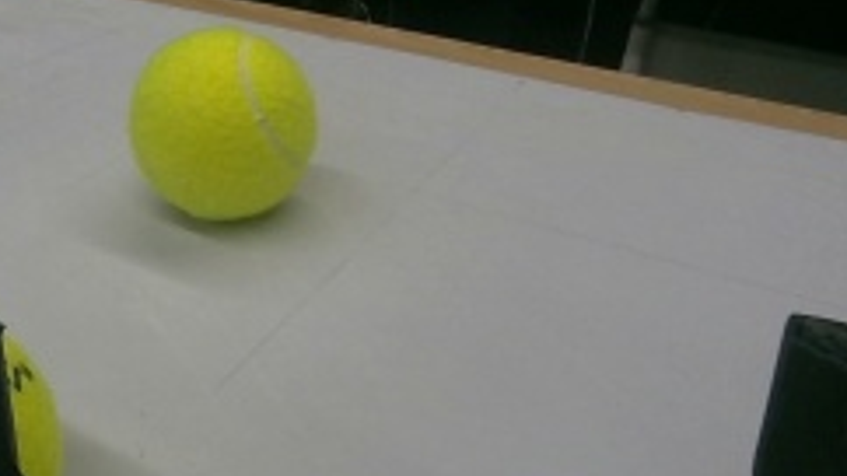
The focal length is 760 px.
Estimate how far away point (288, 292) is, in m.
0.247
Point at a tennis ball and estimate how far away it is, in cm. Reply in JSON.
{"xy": [222, 99], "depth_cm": 23.7}
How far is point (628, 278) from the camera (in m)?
0.257
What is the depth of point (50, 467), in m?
0.142
